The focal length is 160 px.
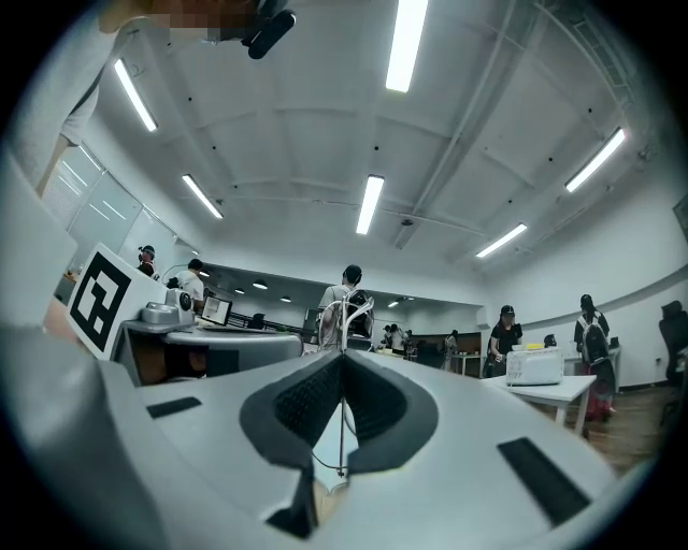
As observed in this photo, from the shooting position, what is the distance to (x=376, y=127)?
173.0 cm

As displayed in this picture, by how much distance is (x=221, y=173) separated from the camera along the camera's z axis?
2.64 meters

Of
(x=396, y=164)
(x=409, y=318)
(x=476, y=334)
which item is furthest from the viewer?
(x=409, y=318)

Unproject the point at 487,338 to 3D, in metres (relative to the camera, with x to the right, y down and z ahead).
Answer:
(3.757, 1.728, 3.200)

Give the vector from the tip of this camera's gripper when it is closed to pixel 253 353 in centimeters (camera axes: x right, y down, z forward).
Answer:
(-6.7, 1.5, 1.0)

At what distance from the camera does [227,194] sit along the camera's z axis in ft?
10.56

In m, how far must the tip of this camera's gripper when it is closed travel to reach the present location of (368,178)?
2.00

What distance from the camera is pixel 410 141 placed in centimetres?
179.3

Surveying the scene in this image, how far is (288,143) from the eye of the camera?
2134 mm

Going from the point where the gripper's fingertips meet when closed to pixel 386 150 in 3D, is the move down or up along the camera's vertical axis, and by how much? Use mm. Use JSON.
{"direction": "up", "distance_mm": 1846}

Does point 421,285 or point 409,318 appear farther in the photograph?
point 409,318

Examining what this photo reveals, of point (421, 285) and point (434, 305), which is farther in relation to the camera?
point (434, 305)

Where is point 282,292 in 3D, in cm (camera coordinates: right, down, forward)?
(-191.0, 64.6, 494.6)

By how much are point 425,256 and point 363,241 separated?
165.8cm

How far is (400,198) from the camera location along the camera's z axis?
2772mm

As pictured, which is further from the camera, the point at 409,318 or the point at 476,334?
the point at 409,318

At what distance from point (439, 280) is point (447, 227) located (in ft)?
4.57

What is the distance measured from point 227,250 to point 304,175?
2858 mm

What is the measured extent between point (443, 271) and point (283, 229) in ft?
14.10

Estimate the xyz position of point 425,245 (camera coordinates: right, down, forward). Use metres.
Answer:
(2.075, -0.677, 3.793)

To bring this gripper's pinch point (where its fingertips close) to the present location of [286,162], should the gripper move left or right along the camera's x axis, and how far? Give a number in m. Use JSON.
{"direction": "left", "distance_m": 0.988}

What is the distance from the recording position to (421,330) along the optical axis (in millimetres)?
4959

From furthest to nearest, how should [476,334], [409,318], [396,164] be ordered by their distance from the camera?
[409,318]
[476,334]
[396,164]

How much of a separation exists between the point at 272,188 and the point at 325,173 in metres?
1.25

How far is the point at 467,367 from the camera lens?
12.033 feet

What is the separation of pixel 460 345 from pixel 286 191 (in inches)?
248.39

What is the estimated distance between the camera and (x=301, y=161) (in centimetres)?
244.3
